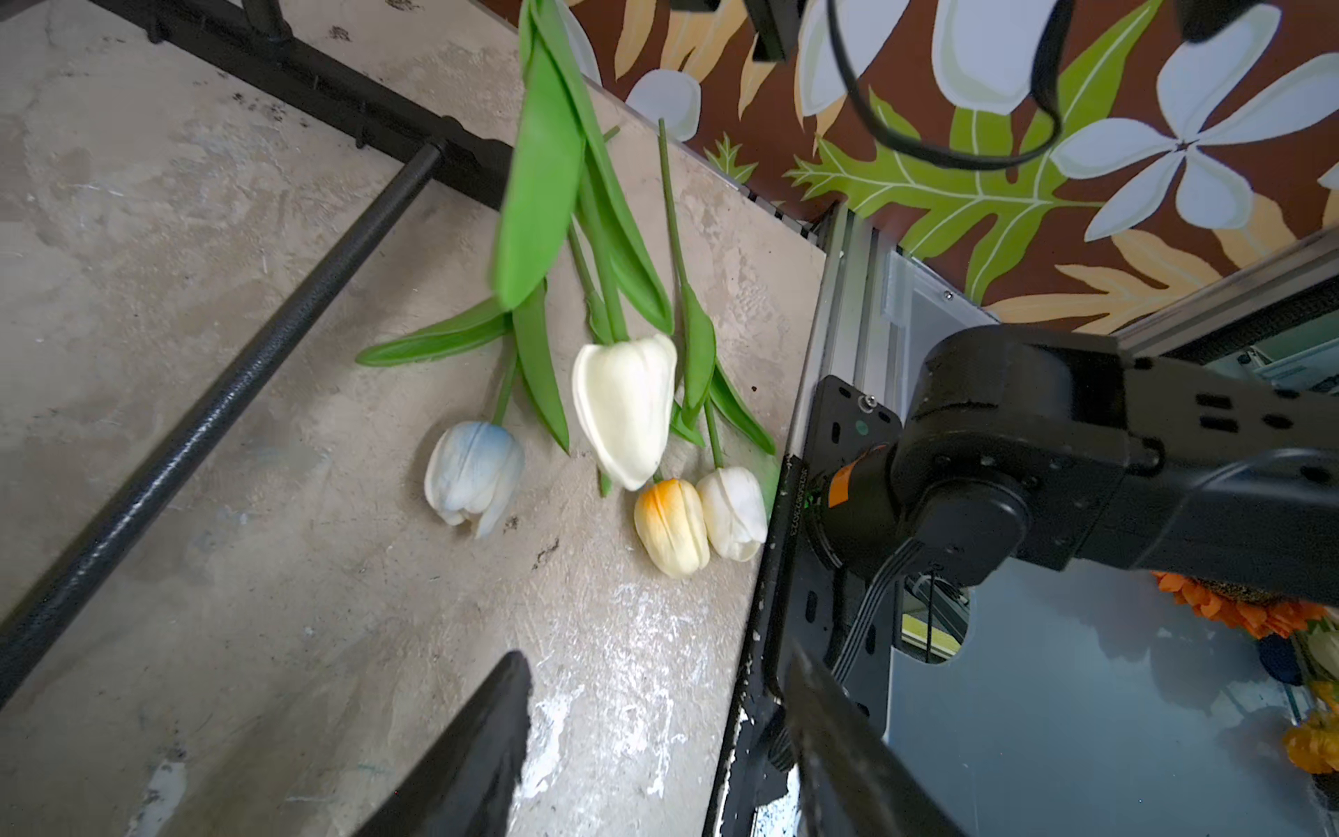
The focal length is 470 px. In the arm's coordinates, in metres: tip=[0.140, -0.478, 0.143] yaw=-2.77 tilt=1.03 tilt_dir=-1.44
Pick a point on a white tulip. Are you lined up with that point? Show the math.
White tulip: pixel (626, 405)
Going straight down, the gripper lands at: (550, 687)
Gap right in the picture ~ -0.003 m
Gap up in the picture ~ 0.072 m
Picture right, in the arm's axes = (cos(yaw), sin(yaw)) = (cos(-2.77), sin(-2.77)) = (-0.932, -0.363)
Picture up, in the arm's axes = (-sin(yaw), cos(yaw)) = (0.363, -0.932)
Move = gap right * picture right + gap up * picture up = -0.003 * (-0.932, -0.363) + 0.072 * (0.363, -0.932) = (0.029, -0.066) m
Goal = tip + move = (0.140, -0.478) + (0.029, -0.066) = (0.169, -0.544) m
Distance to move = sqrt(0.029**2 + (-0.066)**2) = 0.072 m
Lined up (within 0.02 m)? 0.072 >= 0.02, so no
